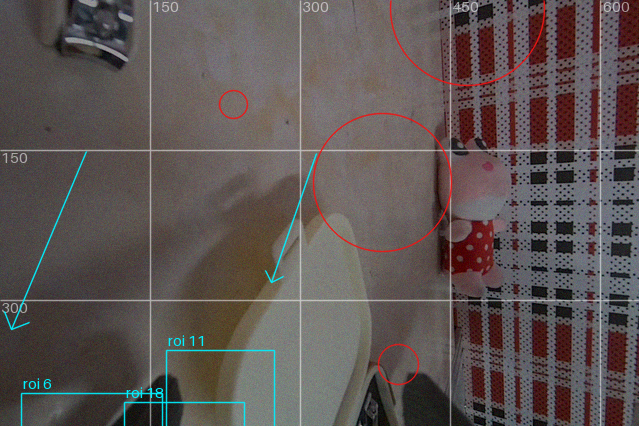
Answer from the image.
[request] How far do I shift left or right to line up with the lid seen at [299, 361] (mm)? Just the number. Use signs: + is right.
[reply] +4
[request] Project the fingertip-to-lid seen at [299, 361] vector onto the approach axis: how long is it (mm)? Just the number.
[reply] 37
